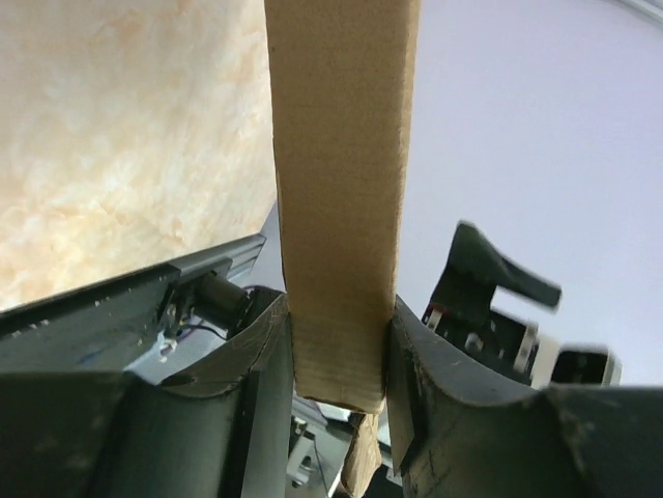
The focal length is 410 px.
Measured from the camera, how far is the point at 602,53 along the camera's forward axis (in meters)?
0.75

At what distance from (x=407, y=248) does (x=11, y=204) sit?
702 mm

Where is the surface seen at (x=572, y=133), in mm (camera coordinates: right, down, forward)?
(455, -225, 775)

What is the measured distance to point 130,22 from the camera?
0.702 feet

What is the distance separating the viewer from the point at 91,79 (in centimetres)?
21.0

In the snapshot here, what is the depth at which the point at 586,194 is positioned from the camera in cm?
78.7

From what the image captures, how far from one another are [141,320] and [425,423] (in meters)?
0.43

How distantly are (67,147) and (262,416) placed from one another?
21.0 cm

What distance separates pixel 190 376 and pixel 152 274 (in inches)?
14.93

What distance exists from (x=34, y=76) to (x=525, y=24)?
2.745 ft

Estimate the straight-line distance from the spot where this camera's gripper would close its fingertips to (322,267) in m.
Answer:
0.04

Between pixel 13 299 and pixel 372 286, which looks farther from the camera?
pixel 13 299

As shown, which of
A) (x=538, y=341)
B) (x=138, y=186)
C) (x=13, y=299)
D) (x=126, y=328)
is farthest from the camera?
(x=126, y=328)

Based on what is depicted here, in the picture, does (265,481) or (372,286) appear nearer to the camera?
(265,481)

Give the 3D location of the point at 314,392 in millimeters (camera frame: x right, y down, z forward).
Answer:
(-7, 46, 130)

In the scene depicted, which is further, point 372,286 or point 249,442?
point 372,286

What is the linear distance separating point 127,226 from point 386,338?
27.4 centimetres

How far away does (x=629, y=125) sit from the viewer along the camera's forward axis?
0.76 m

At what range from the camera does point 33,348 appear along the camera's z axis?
10.85 inches

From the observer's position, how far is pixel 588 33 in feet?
2.46

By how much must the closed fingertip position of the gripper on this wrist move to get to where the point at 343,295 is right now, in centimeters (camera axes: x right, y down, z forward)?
(0.1, -0.7, -3.8)

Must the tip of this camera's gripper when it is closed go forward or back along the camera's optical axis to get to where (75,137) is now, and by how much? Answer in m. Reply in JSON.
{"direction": "forward", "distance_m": 0.070}

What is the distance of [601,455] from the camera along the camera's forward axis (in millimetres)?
30

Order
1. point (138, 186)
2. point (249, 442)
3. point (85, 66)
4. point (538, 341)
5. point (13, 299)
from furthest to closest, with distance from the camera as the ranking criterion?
point (538, 341)
point (138, 186)
point (13, 299)
point (85, 66)
point (249, 442)

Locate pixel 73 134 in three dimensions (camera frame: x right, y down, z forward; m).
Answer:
(-0.143, -0.062, 0.217)

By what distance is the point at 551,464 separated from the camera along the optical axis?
0.04 metres

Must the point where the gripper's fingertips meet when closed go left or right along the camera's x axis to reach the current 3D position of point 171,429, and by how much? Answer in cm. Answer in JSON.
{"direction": "left", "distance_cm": 2.0}
